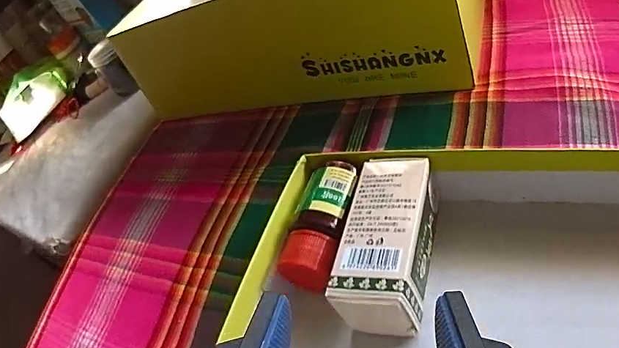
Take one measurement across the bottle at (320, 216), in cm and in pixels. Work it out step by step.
Actual span ≈ 6.0 cm
Edge pixels: (298, 285), (339, 160)
Apparent span = √((339 − 298)² + (285 − 160)²) = 132 px
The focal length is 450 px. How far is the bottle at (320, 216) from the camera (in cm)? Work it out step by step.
Depth = focal length × actual span / apparent span = 450 × 6.0 / 132 = 20.5 cm
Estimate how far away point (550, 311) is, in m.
0.17
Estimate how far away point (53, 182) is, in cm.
38.6
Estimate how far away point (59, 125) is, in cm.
48.2
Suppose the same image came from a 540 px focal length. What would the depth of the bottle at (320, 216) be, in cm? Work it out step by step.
Depth = focal length × actual span / apparent span = 540 × 6.0 / 132 = 24.5 cm
